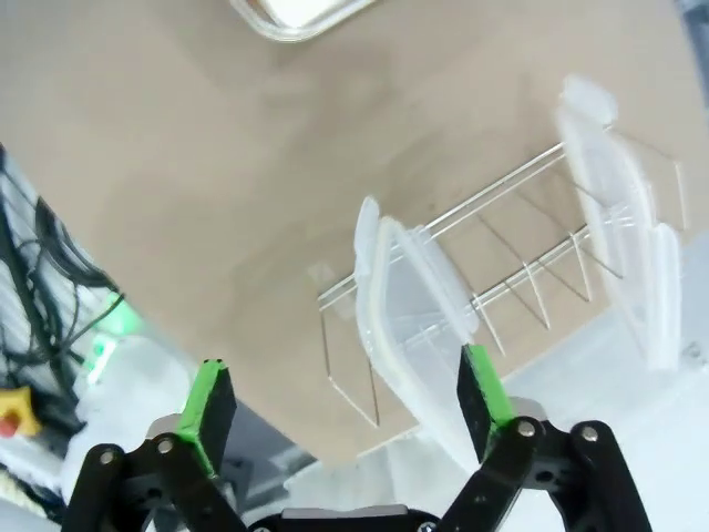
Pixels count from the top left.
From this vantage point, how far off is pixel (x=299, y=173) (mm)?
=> Roughly 303 mm from the viewpoint.
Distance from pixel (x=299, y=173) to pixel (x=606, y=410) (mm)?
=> Straight line: 1393 mm.
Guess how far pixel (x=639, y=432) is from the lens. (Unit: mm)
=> About 1025 mm.
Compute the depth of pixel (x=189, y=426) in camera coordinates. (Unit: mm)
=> Looks like 98 mm.
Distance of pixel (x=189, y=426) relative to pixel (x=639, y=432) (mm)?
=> Roughly 1427 mm in a straight line.
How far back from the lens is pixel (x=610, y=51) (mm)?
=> That's 268 mm.
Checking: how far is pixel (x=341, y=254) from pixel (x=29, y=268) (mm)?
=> Roughly 682 mm in a straight line.
